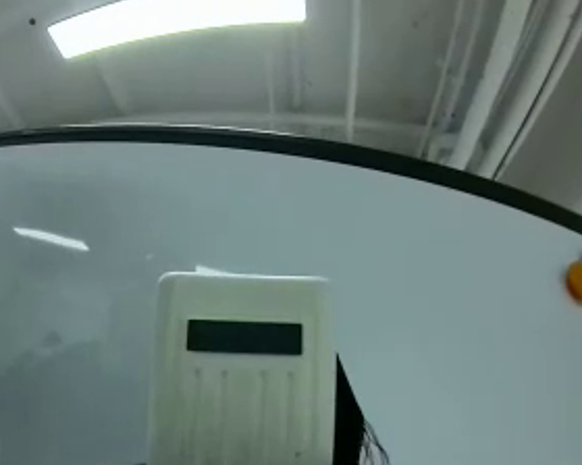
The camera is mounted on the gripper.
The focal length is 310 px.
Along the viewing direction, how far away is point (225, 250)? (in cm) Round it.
about 20 cm
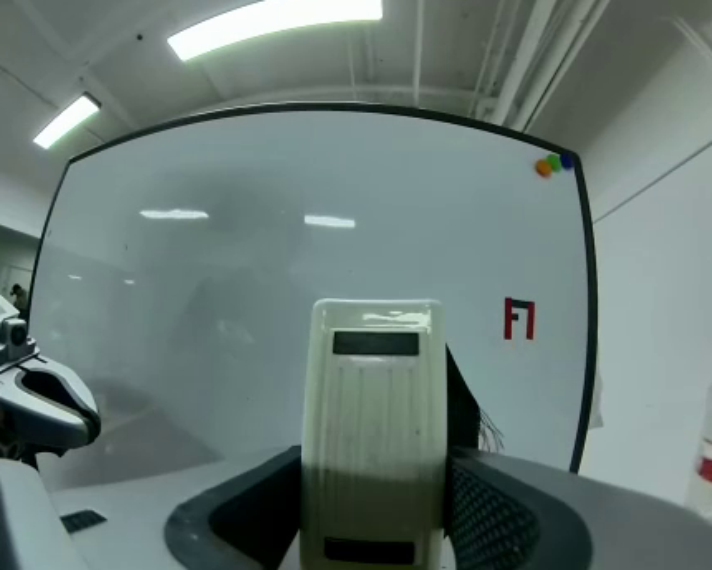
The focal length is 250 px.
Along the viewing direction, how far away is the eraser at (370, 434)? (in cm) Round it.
about 8 cm
